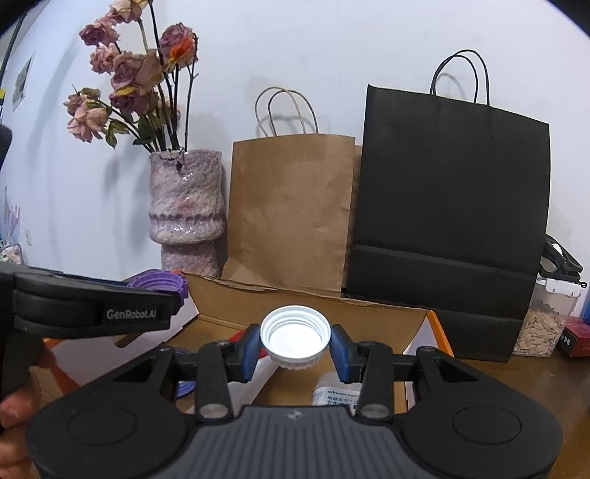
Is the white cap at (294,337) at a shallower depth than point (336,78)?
Yes.
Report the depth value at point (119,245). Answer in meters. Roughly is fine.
0.63 m.
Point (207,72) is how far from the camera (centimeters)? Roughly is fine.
43 cm.
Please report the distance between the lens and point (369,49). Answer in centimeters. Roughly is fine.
33 cm.
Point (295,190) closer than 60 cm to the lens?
Yes.
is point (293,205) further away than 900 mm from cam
No.
